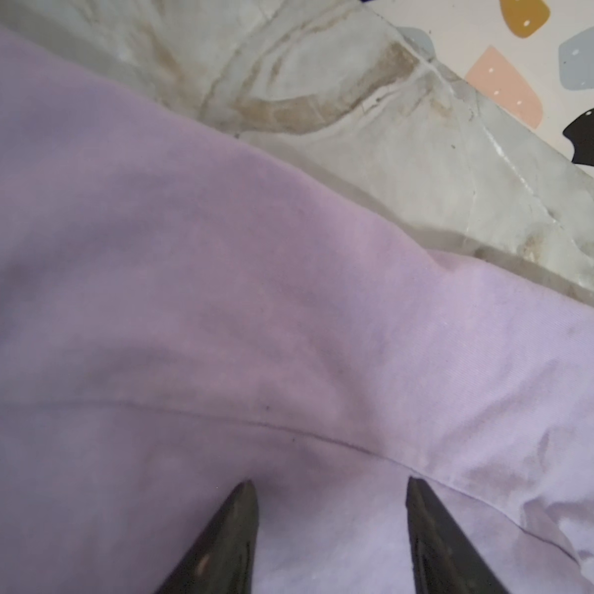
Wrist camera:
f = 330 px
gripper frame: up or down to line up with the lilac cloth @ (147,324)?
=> up
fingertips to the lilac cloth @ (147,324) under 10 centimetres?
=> yes
